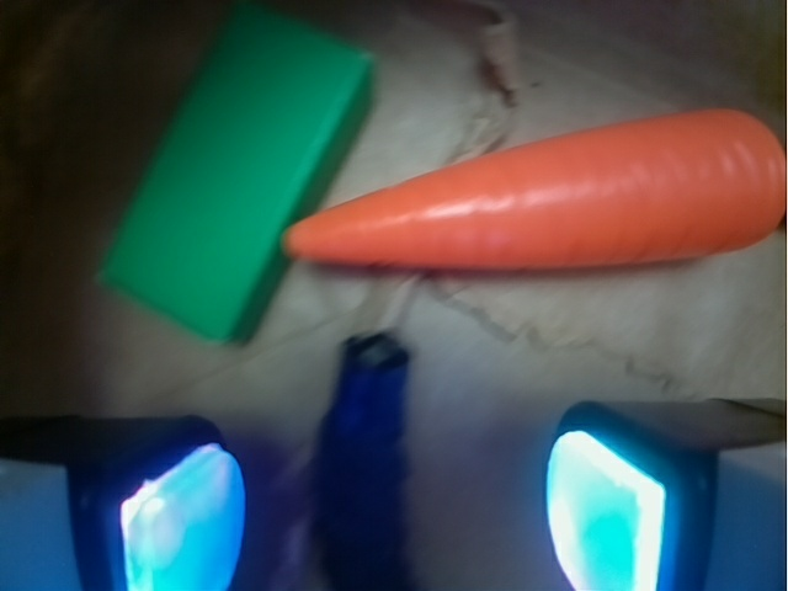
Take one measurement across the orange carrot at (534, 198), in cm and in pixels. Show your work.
Physical size ~ 2.3 cm
Endpoints: (525, 144), (547, 270)
Size in pixels = sqrt((547 - 525)**2 + (270 - 144)**2) = 128 px
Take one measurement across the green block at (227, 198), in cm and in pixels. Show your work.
Physical size ~ 6.1 cm
Endpoints: (166, 316), (316, 29)
Size in pixels = sqrt((316 - 166)**2 + (316 - 29)**2) = 324 px
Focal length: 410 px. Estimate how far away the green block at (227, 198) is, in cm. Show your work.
Distance = focal length * physical size / size in pixels = 410 * 6.1 / 324 = 7.7 cm
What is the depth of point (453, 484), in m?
0.092
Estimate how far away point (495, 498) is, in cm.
9.2
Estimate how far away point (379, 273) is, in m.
0.089
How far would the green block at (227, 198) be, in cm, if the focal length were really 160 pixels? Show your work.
Distance = focal length * physical size / size in pixels = 160 * 6.1 / 324 = 3.0 cm
